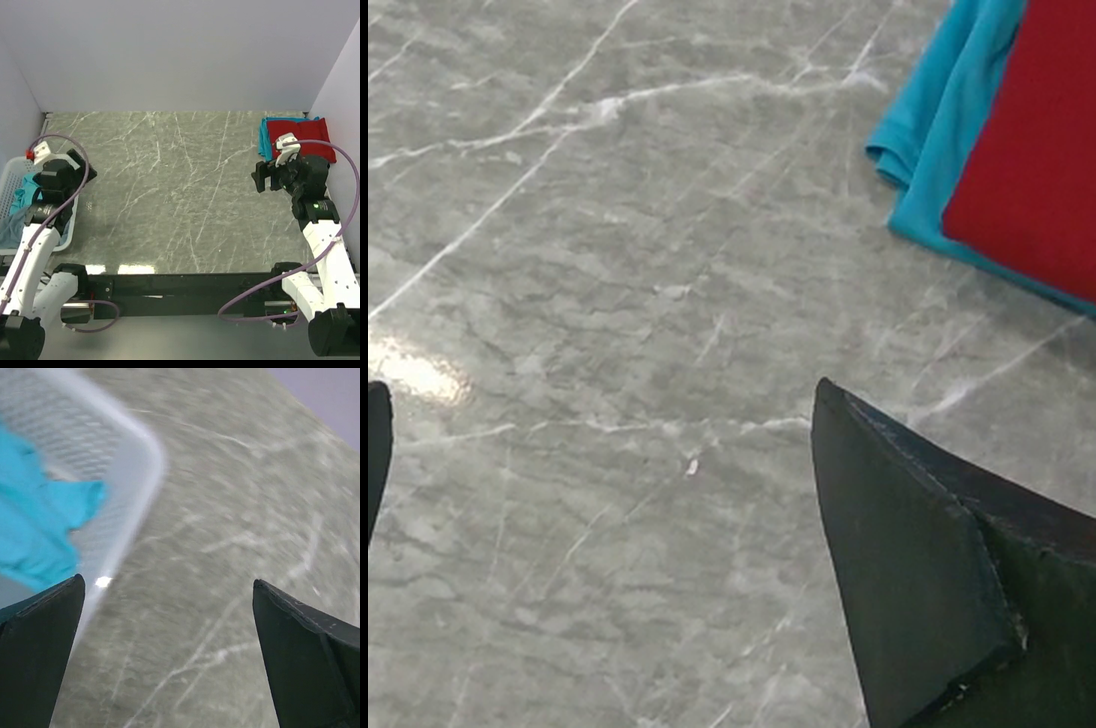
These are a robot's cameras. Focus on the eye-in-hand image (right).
- Is the tool tip left of the teal t-shirt at (928, 132)?
- yes
- How far must the jaws travel forward to reach the level of the teal t-shirt at (928, 132)? Roughly is fine.
- 24 cm
